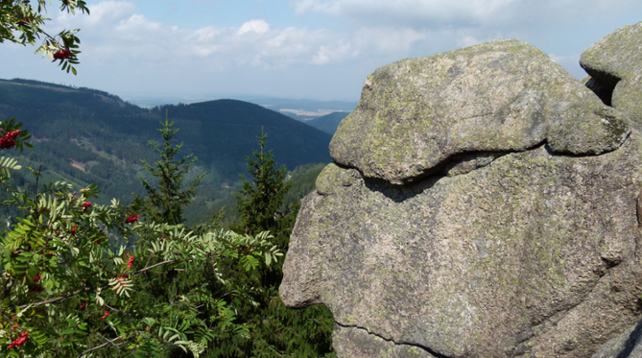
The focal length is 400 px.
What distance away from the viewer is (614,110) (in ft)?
16.2

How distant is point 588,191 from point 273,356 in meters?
6.17

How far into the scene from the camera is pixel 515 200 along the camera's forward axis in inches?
201

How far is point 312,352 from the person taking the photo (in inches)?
312

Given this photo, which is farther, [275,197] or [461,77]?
[275,197]

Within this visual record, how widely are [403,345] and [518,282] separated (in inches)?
77.8

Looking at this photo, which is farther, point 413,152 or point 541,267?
point 413,152

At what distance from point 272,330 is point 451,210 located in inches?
197

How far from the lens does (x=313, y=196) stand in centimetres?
725

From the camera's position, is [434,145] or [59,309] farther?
[434,145]

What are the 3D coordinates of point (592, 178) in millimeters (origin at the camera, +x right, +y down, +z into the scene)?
(3156, -13, 4668)

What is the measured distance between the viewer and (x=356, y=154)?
6493 millimetres

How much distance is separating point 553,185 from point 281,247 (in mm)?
6469

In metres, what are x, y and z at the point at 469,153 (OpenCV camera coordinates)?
(2.04, -0.36, 5.50)

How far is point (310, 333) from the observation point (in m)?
8.53

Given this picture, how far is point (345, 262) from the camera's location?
6.70 m

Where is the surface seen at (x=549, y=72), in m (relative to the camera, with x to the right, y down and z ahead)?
(3.05, -1.43, 5.36)

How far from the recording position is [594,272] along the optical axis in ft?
15.4

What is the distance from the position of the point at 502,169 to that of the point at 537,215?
707 millimetres

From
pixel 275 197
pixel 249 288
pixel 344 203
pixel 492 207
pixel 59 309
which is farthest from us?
pixel 275 197

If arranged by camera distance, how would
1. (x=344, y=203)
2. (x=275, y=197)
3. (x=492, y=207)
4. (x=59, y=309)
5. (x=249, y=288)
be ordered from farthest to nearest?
(x=275, y=197), (x=249, y=288), (x=344, y=203), (x=492, y=207), (x=59, y=309)

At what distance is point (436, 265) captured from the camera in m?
5.70

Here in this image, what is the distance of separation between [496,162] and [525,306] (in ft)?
6.03
